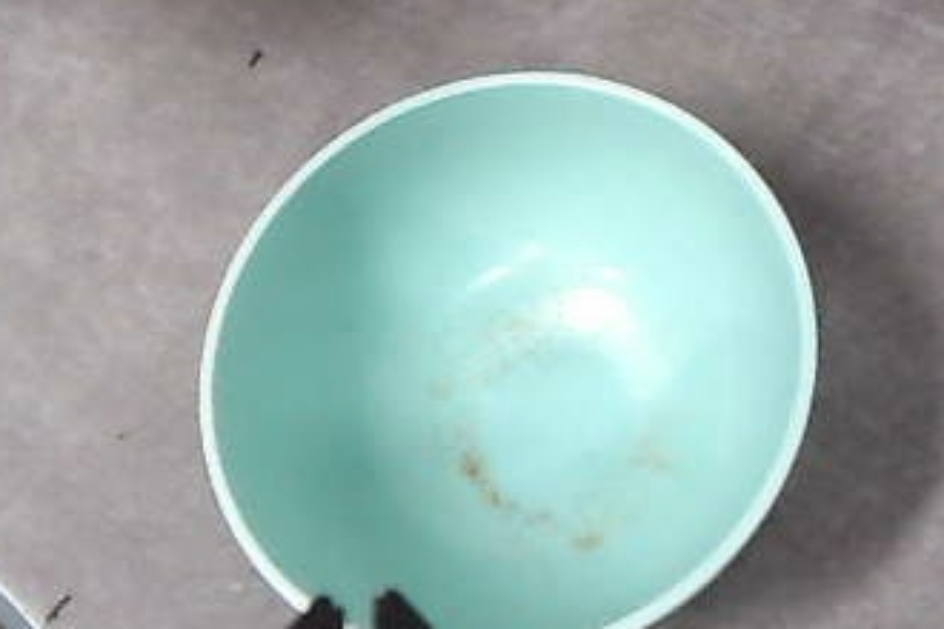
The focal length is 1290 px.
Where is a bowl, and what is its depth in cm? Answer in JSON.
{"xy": [510, 353], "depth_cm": 30.2}
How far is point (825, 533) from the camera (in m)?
0.27
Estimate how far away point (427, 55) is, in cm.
34.1
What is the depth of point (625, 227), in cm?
28.8
